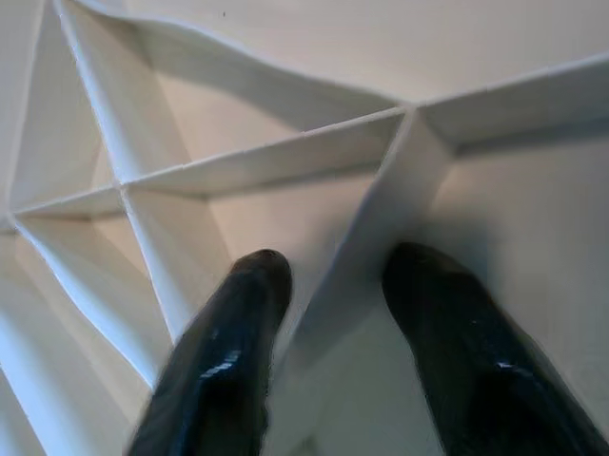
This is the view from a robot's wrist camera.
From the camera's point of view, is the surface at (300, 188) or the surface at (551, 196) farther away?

The surface at (300, 188).

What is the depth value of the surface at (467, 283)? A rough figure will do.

8 cm.

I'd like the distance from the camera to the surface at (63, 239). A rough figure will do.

17 cm.

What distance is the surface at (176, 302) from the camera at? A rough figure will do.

12 cm.

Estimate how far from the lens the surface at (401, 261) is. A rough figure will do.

9 cm.

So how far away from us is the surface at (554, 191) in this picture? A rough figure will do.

8 cm.

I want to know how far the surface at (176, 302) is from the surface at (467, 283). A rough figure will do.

9 cm.

